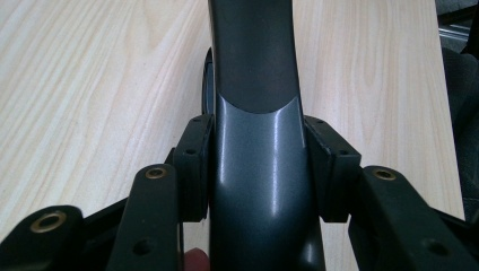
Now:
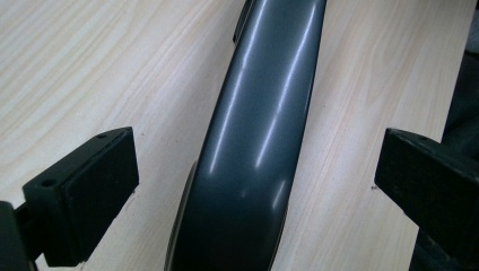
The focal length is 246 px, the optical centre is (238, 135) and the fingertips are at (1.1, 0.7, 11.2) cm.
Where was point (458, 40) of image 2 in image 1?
[431, 38]
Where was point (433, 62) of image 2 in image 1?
[416, 71]
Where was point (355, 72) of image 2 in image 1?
[342, 110]
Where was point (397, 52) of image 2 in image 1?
[376, 72]
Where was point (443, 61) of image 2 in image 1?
[425, 66]
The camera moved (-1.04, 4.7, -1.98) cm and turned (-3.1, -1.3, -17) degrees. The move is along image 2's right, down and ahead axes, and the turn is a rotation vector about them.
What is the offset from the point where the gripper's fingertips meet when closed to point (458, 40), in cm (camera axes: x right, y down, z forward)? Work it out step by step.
In image 1: (431, 38)
Lens distortion: small
Corrected for the turn = (431, 38) rotated by (3.1, 1.3, 17) degrees = (466, 85)
Disparity in y = 85 - 40 = 45 px
Pixels from centre = 85 - 135 = -50 px
Depth = (focal length * move down - pixels from centre * move ahead) / disparity = (246 * 4.7 - (-50) * (-1.98)) / 45 = (1156.2 - 99) / 45 = 1057.2 / 45 = 23.5 cm
Right of the camera ~ 21.2 cm
Down from the camera ~ -9.2 cm
Offset = (right, down, depth) - fingertips = (21.2, -9.2, 23.5) - (1.1, 0.7, 11.2) = (20.1, -9.9, 12.3) cm
Is that point where the fingertips would close? no
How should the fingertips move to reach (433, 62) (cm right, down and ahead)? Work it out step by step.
In image 1: (416, 71)
Lens distortion: small
Corrected for the turn = (416, 71) rotated by (3.1, 1.3, 17) degrees = (440, 113)
Disparity in y = 113 - 62 = 51 px
Pixels from centre = 113 - 135 = -22 px
Depth = (focal length * move down - pixels from centre * move ahead) / disparity = (246 * 4.7 - (-22) * (-1.98)) / 51 = (1156.2 - 43.56) / 51 = 1112.64 / 51 = 21.8 cm
Right of the camera ~ 17.5 cm
Down from the camera ~ -6.5 cm
Offset = (right, down, depth) - fingertips = (17.5, -6.5, 21.8) - (1.1, 0.7, 11.2) = (16.4, -7.2, 10.6) cm
Is that point where the fingertips would close? no
